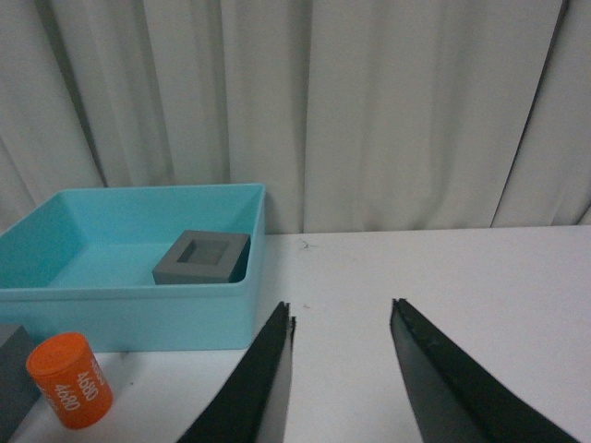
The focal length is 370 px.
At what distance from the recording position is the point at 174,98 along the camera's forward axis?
0.493 metres

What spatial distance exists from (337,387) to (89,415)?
0.785ft

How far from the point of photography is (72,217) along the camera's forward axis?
58.1 centimetres

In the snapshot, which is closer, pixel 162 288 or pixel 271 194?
pixel 162 288

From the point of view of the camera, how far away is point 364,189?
582 millimetres

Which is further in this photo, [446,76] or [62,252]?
[62,252]

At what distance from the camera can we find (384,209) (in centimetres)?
61.1

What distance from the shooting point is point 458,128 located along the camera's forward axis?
52.3 cm

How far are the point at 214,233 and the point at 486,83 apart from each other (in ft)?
1.339

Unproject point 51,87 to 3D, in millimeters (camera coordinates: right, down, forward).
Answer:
(-327, -186, 486)

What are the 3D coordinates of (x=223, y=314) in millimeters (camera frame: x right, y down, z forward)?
(-75, 92, 382)

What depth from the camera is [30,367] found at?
0.309 meters

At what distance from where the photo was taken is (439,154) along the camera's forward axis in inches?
21.85

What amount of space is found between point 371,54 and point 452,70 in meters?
0.115

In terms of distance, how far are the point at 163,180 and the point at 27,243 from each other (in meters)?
0.201

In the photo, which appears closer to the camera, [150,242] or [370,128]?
[370,128]

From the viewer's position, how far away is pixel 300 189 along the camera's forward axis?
1.913 ft

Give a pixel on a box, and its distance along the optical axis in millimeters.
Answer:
[129,314], 380 millimeters
